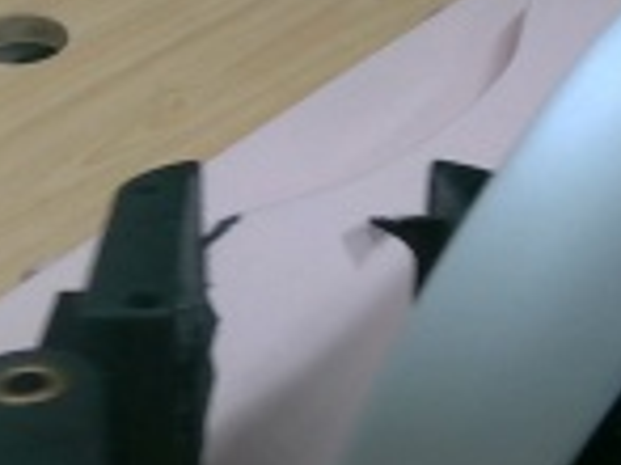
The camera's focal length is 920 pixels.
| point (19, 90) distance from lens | 43 cm |
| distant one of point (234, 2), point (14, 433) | point (234, 2) |
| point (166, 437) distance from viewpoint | 8 cm |
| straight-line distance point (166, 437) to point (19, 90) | 38 cm |
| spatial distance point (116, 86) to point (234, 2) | 10 cm |
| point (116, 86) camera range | 44 cm |
